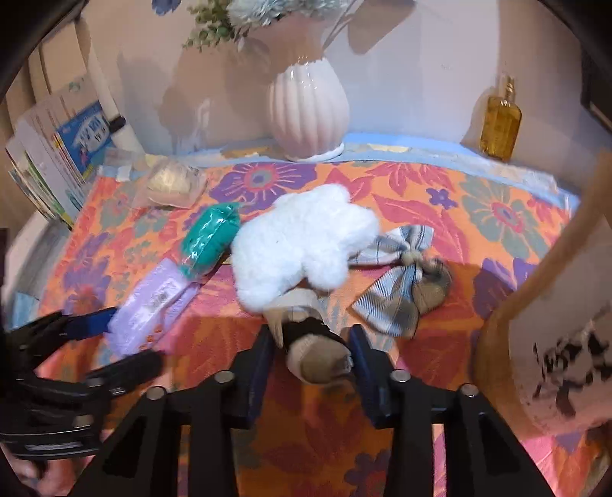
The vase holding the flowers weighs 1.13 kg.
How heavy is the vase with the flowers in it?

1.13 kg

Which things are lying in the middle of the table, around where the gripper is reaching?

White plush toy, plaid bow, green wrapped item, lavender packet

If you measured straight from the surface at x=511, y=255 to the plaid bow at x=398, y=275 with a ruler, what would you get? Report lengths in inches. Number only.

4.3

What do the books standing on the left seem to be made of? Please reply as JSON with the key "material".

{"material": "paper"}

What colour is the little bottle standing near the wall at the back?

Amber yellow

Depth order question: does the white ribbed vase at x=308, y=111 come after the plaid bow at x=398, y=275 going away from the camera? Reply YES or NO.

YES.

